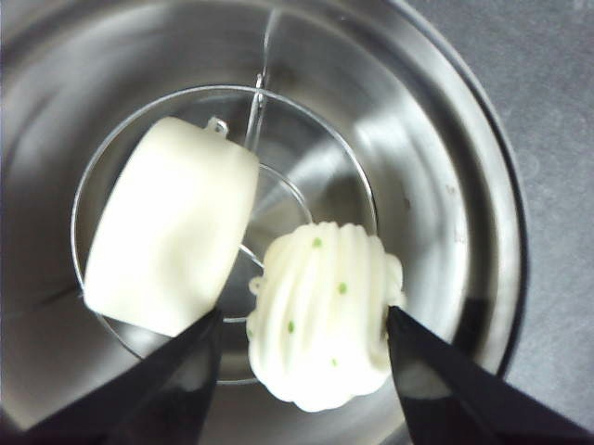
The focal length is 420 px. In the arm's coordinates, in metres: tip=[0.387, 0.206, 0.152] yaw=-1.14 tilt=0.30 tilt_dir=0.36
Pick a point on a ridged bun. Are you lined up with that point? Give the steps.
Ridged bun: pixel (305, 320)
Where the gripper would land: (307, 320)
Offset right in the image ≈ 0.000 m
Offset up in the image ≈ -0.001 m
Image right, in the arm's axes = (cos(yaw), sin(yaw)) = (cos(-1.14), sin(-1.14)) = (0.418, -0.909)
Image up, in the arm's axes = (-sin(yaw), cos(yaw)) = (0.909, 0.418)
Move = offset right · image right + offset up · image up = 0.000 · (0.418, -0.909) + (-0.001) · (0.909, 0.418) = (-0.001, 0.000) m
Goal = tip + move = (0.387, 0.206) + (-0.001, 0.000) = (0.386, 0.206) m
Length of the move = √((-0.001)² + 0.000²) = 0.001 m
Lined up (within 0.02 m)? 0.001 < 0.02, so yes
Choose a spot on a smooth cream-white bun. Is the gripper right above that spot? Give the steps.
Smooth cream-white bun: pixel (172, 227)
Where the gripper would land: (307, 320)
Offset right in the image ≈ -0.037 m
Offset up in the image ≈ 0.028 m
Image right, in the arm's axes = (cos(yaw), sin(yaw)) = (cos(-1.14), sin(-1.14)) = (0.418, -0.909)
Image up, in the arm's axes = (-sin(yaw), cos(yaw)) = (0.909, 0.418)
Move = offset right · image right + offset up · image up = -0.037 · (0.418, -0.909) + 0.028 · (0.909, 0.418) = (0.010, 0.045) m
Goal = tip + move = (0.387, 0.206) + (0.010, 0.045) = (0.397, 0.251) m
Length of the move = √(0.010² + 0.045²) = 0.046 m
Lined up (within 0.02 m)? 0.046 ≥ 0.02, so no
